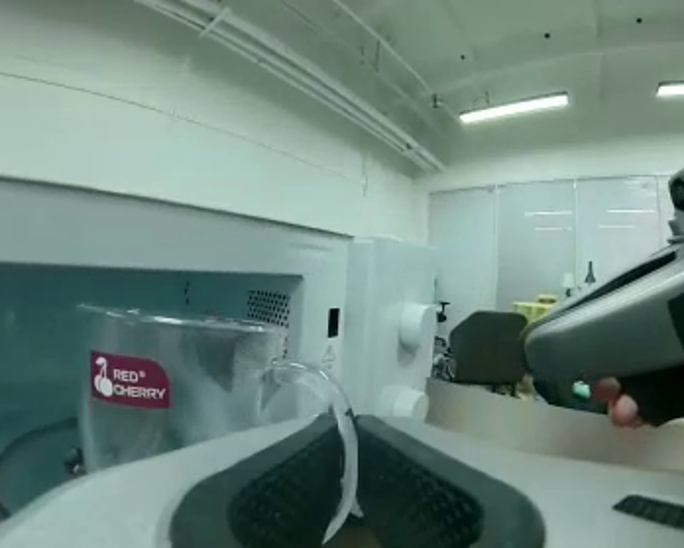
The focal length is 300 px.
Range to pixel x=537, y=136? (in feet) Digits only. 11.5
Compute the depth of pixel x=586, y=236 in camera coordinates. (in feet) Digits only. 10.1
Determine whether pixel x=128, y=42 is positioned at a distance of less than 10 ft from the camera. Return a boolean. True
